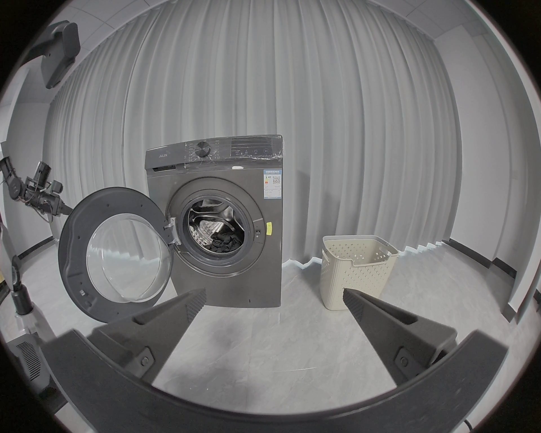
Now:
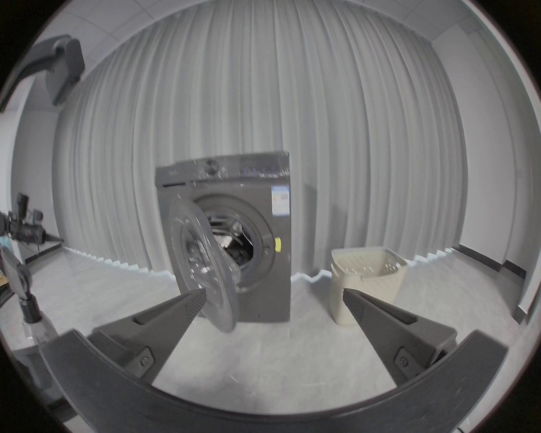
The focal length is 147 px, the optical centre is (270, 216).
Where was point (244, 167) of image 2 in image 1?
[237, 149]
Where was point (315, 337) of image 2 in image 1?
[306, 322]
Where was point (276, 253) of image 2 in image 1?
[267, 237]
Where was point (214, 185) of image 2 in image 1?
[205, 168]
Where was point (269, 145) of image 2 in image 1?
[263, 129]
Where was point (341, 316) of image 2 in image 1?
[331, 301]
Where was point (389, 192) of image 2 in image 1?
[382, 182]
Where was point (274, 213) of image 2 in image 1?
[265, 196]
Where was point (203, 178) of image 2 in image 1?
[194, 161]
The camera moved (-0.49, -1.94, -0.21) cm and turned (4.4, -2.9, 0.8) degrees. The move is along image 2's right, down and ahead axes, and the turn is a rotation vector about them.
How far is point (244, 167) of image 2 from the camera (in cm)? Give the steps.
Same point in image 1: (237, 149)
Lens distortion: small
Without the rotation = (237, 149) rotated by (-4.4, 2.9, -0.8) degrees = (245, 163)
Shift in y = 163 - 167 = -4 px, too small to triangulate
Estimated depth ≈ 52.0 cm
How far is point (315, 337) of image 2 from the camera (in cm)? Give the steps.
Same point in image 1: (306, 322)
Lens distortion: too large to triangulate
Estimated depth ≈ 58.0 cm
